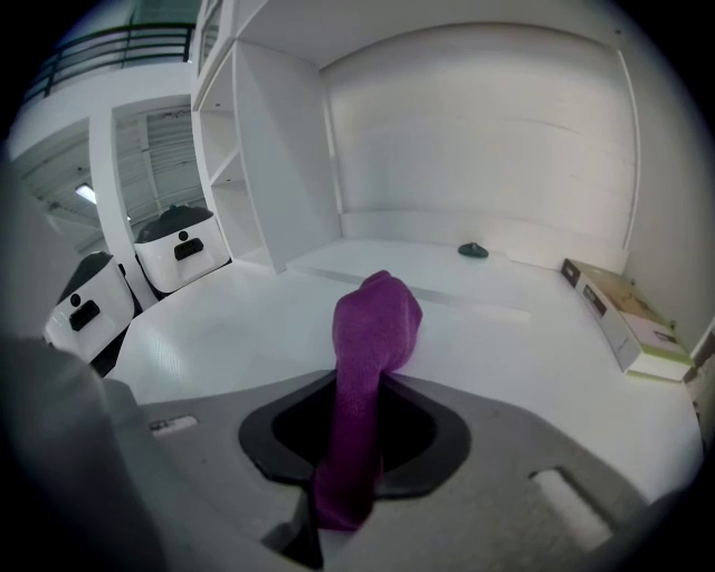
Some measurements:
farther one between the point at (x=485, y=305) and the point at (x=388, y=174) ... The point at (x=388, y=174)
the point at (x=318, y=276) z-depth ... 28.5cm
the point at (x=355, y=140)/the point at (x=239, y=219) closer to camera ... The point at (x=355, y=140)
